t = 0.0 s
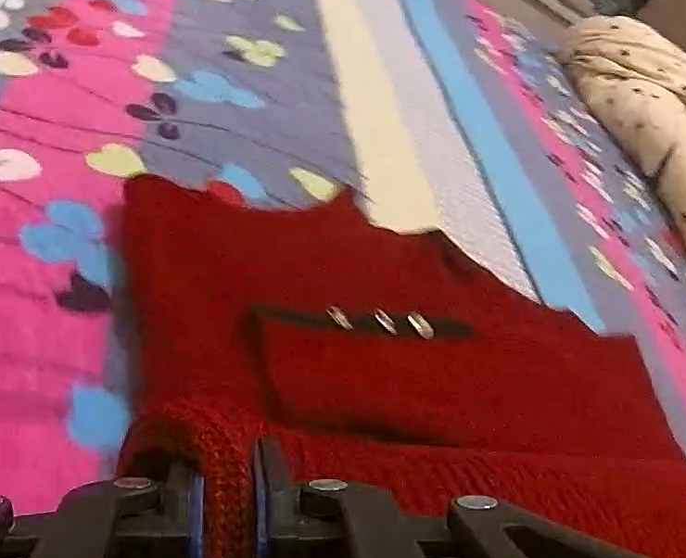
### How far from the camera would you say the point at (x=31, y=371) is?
approx. 0.31 m

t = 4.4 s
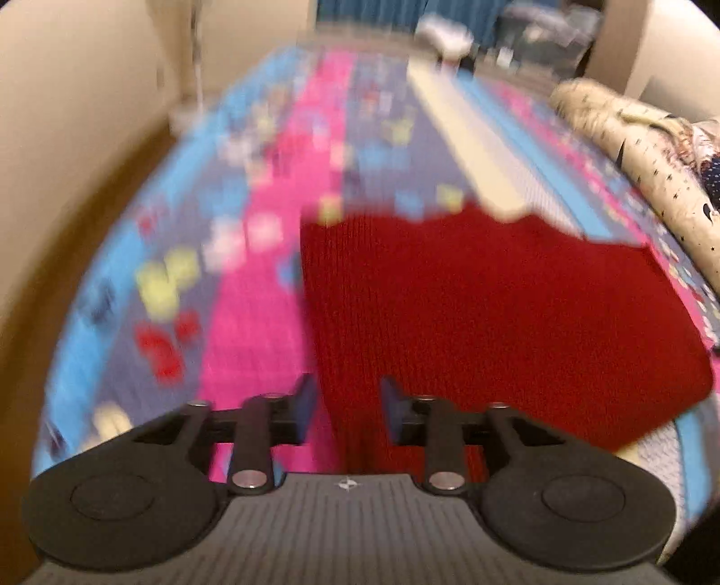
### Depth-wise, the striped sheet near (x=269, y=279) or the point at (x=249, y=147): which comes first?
the striped sheet near (x=269, y=279)

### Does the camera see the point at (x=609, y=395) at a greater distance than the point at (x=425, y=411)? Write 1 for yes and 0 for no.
1

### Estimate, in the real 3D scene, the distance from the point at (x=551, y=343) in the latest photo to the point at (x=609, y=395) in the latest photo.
approx. 0.09 m

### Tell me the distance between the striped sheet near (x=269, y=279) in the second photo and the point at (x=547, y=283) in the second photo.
approx. 0.30 m

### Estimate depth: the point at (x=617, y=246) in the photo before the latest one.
approx. 0.95 m

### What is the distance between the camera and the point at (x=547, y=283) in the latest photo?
approx. 0.33 m

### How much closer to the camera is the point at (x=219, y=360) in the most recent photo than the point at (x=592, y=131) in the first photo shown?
1.15 m

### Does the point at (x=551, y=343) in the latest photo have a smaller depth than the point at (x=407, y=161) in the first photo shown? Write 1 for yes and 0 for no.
1

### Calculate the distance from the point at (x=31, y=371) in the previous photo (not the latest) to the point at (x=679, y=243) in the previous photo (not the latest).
approx. 1.18 m

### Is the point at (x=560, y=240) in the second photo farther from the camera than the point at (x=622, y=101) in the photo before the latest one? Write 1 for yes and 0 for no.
0

